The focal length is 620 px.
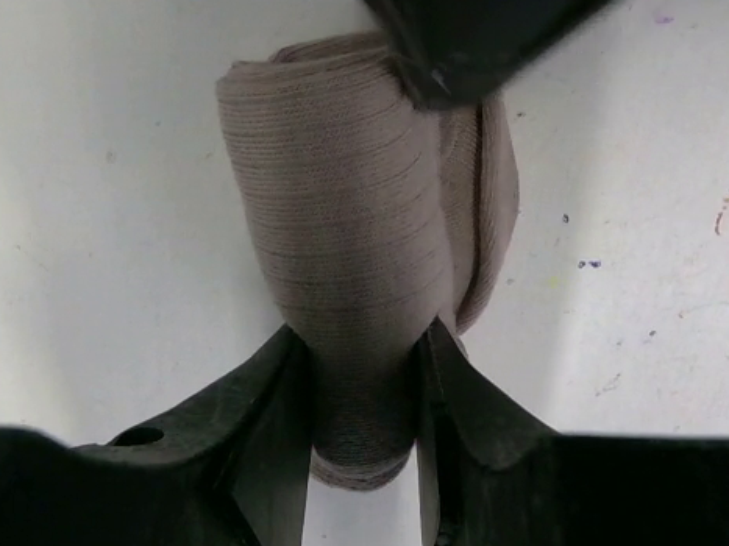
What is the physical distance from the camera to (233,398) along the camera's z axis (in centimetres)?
9.2

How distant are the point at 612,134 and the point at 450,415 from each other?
0.095m

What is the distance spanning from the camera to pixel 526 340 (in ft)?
0.566

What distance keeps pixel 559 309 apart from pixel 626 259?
22mm

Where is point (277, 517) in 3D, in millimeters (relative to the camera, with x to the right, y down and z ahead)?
(-13, 36, 93)

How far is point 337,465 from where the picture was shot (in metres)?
0.127

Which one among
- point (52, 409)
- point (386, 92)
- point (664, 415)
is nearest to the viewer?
point (386, 92)

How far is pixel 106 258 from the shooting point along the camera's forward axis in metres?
0.149

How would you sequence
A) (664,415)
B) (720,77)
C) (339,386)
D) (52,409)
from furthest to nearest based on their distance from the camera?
(664,415) → (52,409) → (720,77) → (339,386)

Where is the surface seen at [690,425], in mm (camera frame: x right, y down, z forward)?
(105, 49, 194)

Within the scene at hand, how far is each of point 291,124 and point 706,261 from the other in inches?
5.03

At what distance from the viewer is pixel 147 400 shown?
0.556 feet

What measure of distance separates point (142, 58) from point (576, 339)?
133 mm

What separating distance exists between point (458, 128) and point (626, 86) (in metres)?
0.052

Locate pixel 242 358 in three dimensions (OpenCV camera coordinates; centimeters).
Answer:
(-3.2, 2.3, 16.6)

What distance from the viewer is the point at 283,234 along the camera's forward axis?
0.109 m

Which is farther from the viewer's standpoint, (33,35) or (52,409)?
(52,409)

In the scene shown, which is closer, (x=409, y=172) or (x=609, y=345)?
(x=409, y=172)

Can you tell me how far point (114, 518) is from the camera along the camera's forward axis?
48 mm

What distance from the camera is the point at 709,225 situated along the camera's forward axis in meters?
0.161

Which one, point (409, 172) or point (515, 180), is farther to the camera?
point (515, 180)

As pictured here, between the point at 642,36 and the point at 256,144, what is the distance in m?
0.094

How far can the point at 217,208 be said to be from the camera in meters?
0.146
